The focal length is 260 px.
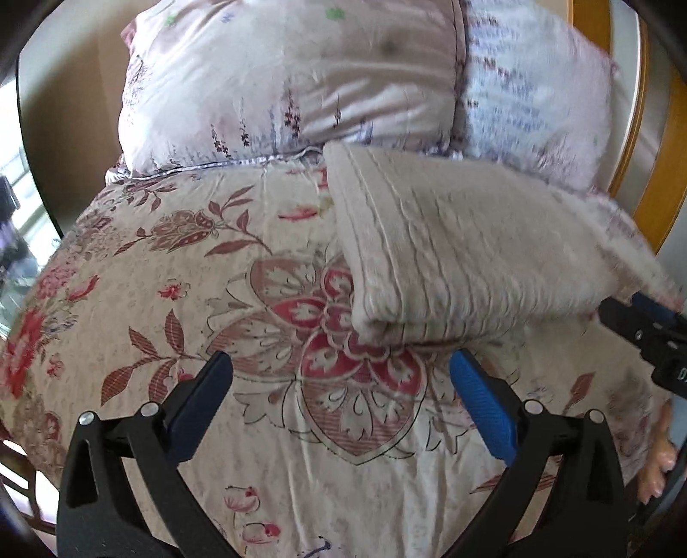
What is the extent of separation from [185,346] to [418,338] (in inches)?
5.49

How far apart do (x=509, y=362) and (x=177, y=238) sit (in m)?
0.29

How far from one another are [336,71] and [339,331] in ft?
0.95

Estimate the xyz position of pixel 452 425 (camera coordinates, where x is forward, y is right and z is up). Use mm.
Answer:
(111, 56, -74)

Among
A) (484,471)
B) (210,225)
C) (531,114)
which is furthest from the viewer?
(531,114)

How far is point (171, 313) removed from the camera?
15.6 cm

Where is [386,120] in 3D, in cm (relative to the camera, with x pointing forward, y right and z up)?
(28.8, 5.6, 20.3)

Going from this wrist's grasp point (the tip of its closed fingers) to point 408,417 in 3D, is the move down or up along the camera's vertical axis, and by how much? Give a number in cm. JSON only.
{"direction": "down", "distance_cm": 3.5}

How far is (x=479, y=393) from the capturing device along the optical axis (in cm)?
8.0

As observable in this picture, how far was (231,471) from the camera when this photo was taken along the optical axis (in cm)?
9.4

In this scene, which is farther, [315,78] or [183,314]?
[315,78]

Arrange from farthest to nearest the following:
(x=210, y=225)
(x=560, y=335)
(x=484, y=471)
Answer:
(x=210, y=225) > (x=560, y=335) > (x=484, y=471)

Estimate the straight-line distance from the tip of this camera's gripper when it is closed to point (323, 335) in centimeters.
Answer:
2.3

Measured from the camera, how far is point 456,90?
1.009 ft

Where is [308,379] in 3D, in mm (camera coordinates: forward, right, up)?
(133, -18, -53)

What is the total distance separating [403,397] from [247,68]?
0.35 m

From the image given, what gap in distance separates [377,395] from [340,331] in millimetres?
45

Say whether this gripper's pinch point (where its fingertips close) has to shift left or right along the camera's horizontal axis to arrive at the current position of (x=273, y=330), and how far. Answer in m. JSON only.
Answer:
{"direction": "left", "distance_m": 0.041}

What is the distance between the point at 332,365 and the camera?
0.14 m

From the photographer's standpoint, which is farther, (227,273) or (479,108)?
(479,108)

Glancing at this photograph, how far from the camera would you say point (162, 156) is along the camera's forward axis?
0.28 m

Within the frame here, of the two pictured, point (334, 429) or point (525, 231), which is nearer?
point (334, 429)

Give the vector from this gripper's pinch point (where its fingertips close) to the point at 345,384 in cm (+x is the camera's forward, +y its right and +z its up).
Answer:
(0.1, 0.2, -2.0)

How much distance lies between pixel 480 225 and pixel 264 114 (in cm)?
26.9

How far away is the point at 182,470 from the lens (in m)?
0.09

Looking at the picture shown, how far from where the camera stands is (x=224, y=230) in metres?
0.22

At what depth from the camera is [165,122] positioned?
248mm
